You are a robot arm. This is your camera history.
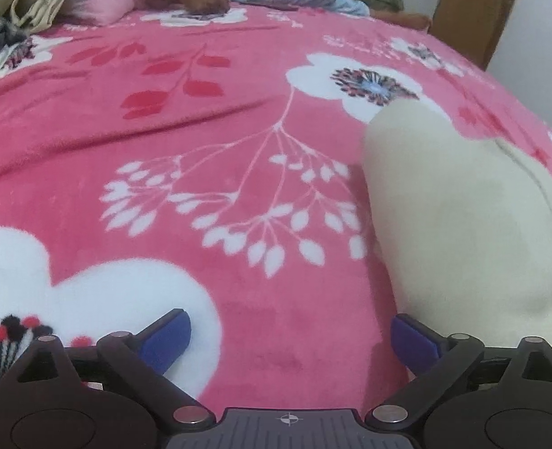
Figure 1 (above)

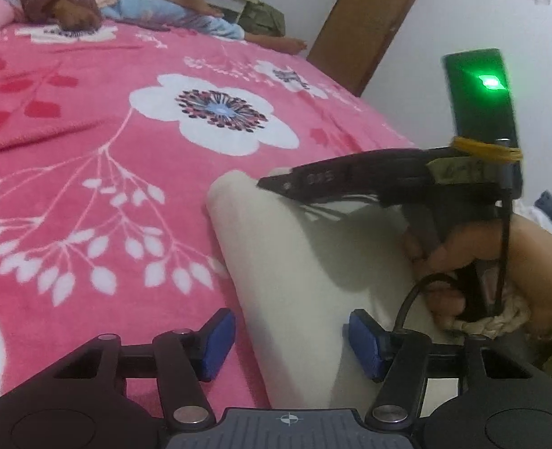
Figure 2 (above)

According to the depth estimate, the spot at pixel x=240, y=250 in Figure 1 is one hundred eighty-two millimetres from the camera.
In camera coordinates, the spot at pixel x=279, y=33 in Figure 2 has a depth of one thousand eight hundred seventy millimetres.
